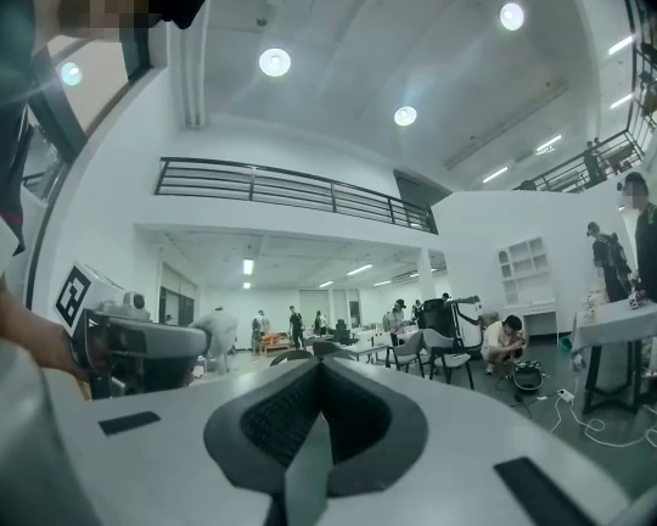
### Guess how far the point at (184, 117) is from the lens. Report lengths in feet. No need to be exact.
I'd say 9ft.

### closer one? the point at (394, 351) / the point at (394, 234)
Pretty sure it's the point at (394, 351).

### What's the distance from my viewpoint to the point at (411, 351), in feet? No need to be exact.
I'd say 8ft.

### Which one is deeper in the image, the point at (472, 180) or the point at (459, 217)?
The point at (472, 180) is deeper.

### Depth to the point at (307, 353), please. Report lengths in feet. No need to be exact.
8ft from the camera.

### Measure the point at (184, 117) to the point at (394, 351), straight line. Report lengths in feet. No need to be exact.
Roughly 20ft in a straight line.

